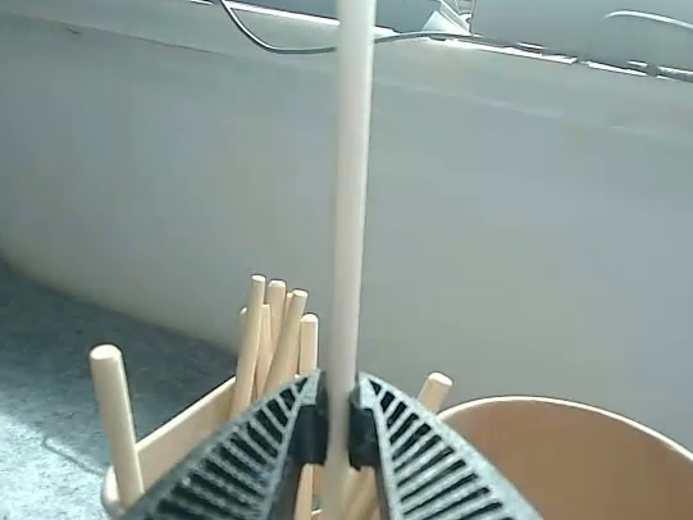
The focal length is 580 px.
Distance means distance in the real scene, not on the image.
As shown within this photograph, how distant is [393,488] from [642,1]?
274 millimetres

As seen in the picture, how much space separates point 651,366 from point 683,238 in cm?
8.4

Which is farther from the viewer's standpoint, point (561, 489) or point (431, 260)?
point (431, 260)

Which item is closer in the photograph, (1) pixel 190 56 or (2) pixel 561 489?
(2) pixel 561 489

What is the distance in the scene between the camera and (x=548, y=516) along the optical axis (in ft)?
0.49

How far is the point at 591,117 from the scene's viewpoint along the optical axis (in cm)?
30.2

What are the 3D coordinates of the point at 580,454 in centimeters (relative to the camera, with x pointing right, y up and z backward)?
(5.9, -4.9, -14.2)

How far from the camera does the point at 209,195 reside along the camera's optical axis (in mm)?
471

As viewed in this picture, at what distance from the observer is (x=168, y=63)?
446 millimetres

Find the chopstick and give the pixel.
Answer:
(352, 163)

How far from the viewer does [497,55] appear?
1.003ft

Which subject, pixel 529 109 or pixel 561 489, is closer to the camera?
pixel 561 489

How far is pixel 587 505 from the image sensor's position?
0.469 ft

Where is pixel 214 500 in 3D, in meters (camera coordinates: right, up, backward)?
(-0.020, -0.036, -0.087)

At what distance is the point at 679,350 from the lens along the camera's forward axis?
1.096 ft

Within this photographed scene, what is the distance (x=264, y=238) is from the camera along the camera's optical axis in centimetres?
45.7

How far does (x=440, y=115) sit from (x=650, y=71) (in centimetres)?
11.5

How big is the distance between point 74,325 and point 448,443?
0.48 m
